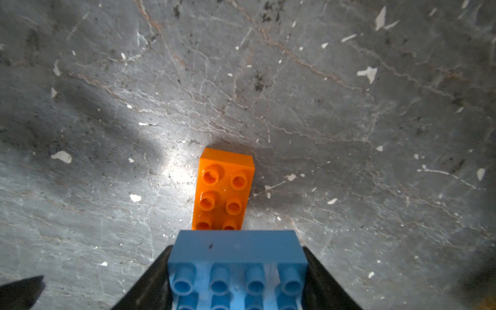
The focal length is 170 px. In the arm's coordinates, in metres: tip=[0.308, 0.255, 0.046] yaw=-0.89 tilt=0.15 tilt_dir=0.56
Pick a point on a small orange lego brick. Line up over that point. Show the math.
Small orange lego brick: at (226, 169)
Where the gripper would land: (240, 254)
Offset right in the image ≈ -0.009 m
Offset up in the image ≈ 0.040 m
Image right, in the arm's axes = (cos(yaw), sin(yaw)) = (cos(-0.89), sin(-0.89)) = (0.629, -0.777)
Image up, in the arm's axes = (-sin(yaw), cos(yaw)) = (0.777, 0.629)
Move = offset right · image right + offset up · image up = -0.009 · (0.629, -0.777) + 0.040 · (0.777, 0.629) = (0.025, 0.032) m
Target = tip + move = (0.308, 0.255) + (0.025, 0.032) = (0.333, 0.287) m
Distance to move = √(0.025² + 0.032²) = 0.041 m
Lined up already (within 0.02 m)? 0.041 ≥ 0.02, so no
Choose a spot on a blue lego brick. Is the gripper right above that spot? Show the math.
Blue lego brick: at (233, 269)
Where the gripper would land: (240, 254)
Offset right in the image ≈ -0.004 m
Offset up in the image ≈ 0.010 m, after correcting for the viewing angle (in raw pixels, the point is below the landing spot)
Image right, in the arm's axes = (cos(yaw), sin(yaw)) = (cos(-0.89), sin(-0.89)) = (0.629, -0.777)
Image up, in the arm's axes = (-sin(yaw), cos(yaw)) = (0.777, 0.629)
Move = offset right · image right + offset up · image up = -0.004 · (0.629, -0.777) + 0.010 · (0.777, 0.629) = (0.005, 0.009) m
Target = tip + move = (0.308, 0.255) + (0.005, 0.009) = (0.313, 0.264) m
Distance to move = √(0.005² + 0.009²) = 0.010 m
Lined up (within 0.02 m)? 0.010 < 0.02, so yes
